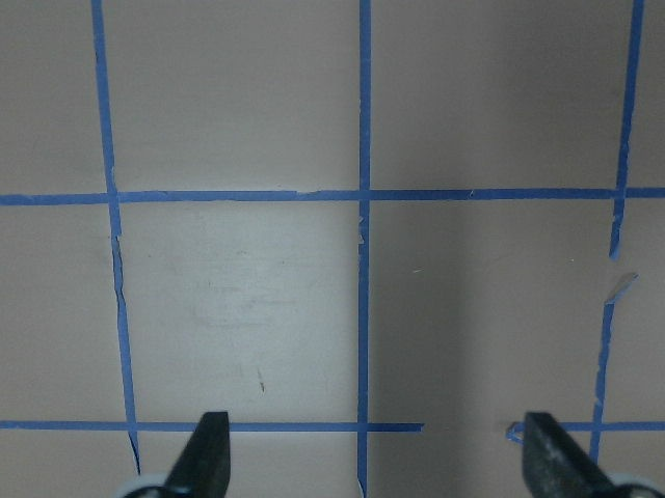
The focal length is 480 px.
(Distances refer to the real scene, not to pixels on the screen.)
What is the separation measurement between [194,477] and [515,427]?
0.46 metres

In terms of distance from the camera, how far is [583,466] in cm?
11.3

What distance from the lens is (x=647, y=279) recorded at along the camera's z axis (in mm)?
466

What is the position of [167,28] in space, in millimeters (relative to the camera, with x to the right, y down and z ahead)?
(-152, -198, 431)

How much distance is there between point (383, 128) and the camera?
444 mm

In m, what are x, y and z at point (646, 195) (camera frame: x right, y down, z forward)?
(0.292, -0.050, 0.452)

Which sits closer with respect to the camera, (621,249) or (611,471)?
(621,249)

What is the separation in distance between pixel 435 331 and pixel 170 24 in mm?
380

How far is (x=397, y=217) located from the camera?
0.46m

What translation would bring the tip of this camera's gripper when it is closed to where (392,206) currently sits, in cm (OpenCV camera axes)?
(4.0, -9.8, 29.6)

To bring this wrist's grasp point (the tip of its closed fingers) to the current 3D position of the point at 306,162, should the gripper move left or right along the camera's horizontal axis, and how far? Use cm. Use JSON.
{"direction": "left", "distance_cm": 4.1}

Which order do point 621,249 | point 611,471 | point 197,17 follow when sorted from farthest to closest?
1. point 611,471
2. point 621,249
3. point 197,17

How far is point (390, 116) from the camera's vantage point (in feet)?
1.45

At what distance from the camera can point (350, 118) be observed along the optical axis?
17.44 inches

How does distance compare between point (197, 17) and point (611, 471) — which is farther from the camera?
point (611, 471)

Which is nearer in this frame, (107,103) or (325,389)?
(107,103)

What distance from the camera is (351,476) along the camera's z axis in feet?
1.66

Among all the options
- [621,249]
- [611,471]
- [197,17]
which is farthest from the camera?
[611,471]

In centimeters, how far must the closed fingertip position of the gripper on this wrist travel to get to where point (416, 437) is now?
37.2

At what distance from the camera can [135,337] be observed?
1.585 feet

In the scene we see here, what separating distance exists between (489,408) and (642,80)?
344 millimetres

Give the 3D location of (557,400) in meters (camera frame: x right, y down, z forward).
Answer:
(0.225, 0.156, 0.489)

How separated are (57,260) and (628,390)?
58.5 cm

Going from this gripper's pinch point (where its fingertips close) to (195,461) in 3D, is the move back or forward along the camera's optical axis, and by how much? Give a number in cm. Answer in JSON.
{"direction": "back", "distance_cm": 4.3}

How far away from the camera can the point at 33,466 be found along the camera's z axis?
51.0 cm

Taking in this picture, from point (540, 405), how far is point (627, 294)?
0.14m

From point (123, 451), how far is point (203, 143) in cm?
33.4
